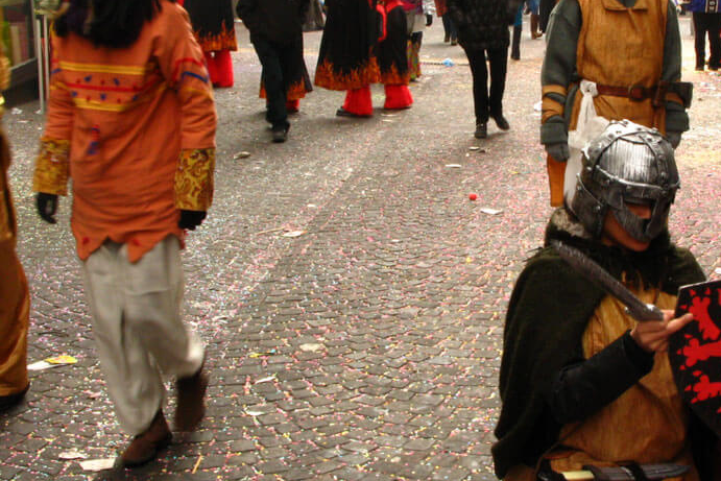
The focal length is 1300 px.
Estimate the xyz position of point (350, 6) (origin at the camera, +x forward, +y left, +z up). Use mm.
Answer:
(12455, 96, 2231)

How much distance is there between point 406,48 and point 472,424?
8855mm

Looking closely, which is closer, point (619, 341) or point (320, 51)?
point (619, 341)

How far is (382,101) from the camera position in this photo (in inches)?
564

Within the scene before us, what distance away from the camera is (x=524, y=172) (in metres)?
9.88

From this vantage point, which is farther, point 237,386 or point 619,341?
point 237,386

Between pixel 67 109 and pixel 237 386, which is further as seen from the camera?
pixel 237 386

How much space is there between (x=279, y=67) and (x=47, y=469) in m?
7.32

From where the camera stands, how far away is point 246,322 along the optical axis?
636cm

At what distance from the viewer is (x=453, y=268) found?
23.6 ft

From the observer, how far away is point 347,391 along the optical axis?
536cm

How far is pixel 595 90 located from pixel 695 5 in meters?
10.6

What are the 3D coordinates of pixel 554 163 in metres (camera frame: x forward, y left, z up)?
(6.46, -0.97, 0.39)

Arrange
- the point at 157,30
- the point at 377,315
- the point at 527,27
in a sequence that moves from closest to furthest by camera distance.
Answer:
the point at 157,30 → the point at 377,315 → the point at 527,27

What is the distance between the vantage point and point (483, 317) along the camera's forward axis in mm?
6269

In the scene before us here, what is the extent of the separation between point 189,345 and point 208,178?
0.66 metres

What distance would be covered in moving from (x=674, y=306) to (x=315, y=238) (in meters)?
4.78

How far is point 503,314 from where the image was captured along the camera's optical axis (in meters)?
6.29

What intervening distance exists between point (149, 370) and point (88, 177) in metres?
0.71

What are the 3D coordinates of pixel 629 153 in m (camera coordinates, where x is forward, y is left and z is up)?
(3.27, -0.69, 0.22)

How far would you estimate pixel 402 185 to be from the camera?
9.54 m

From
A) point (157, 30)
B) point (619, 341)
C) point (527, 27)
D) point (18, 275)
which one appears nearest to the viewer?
point (619, 341)

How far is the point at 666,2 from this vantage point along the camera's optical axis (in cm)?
604
